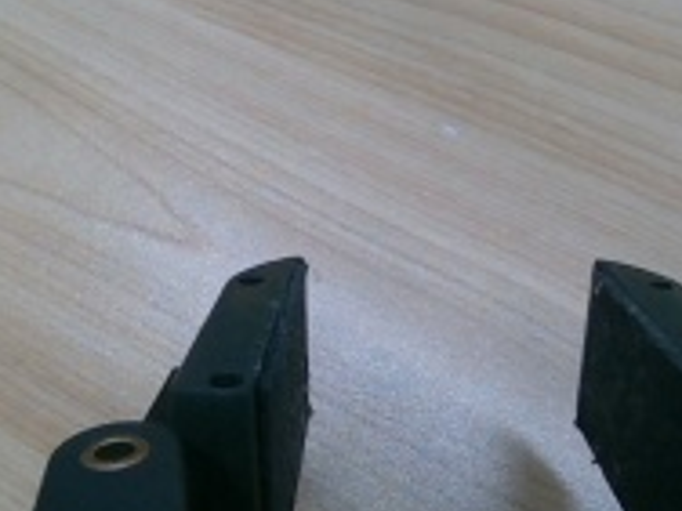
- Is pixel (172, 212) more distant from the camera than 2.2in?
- yes
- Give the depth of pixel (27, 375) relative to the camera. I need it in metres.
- about 0.121m
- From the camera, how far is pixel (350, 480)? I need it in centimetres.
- about 11.2cm
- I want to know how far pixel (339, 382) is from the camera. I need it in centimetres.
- about 12.1cm
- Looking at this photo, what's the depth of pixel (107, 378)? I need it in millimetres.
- about 121mm
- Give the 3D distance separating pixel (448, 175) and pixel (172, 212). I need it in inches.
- about 2.0in
